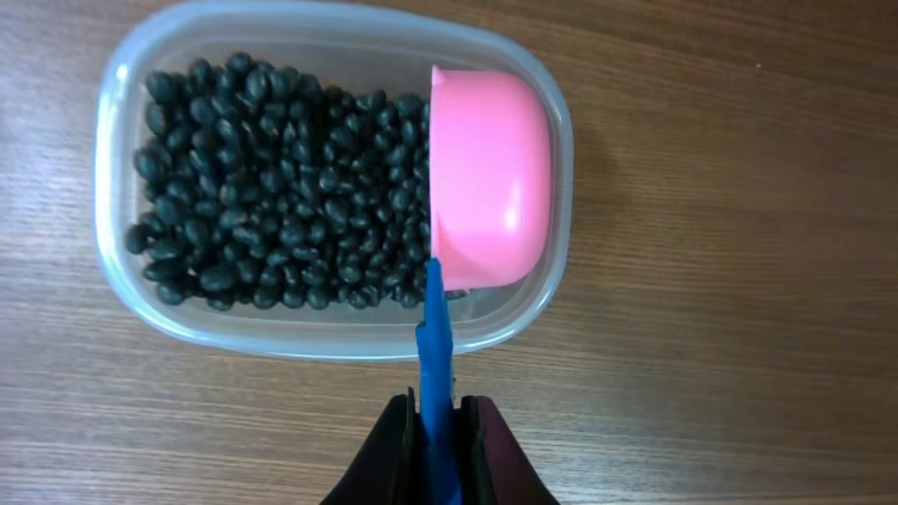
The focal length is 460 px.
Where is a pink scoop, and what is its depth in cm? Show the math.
Position in the image: (491, 153)
Endpoints: (431, 178), (550, 178)
Size in the image = 550 − 431 = 119 px
Actual size ≈ 3.5 cm
Depth = focal length × actual size ÷ size in the image = 460 × 3.5 ÷ 119 = 13.5 cm
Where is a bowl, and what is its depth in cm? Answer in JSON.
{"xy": [369, 48], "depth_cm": 16.1}
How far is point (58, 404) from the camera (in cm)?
21.0
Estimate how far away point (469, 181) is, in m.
0.130
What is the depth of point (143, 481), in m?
0.217
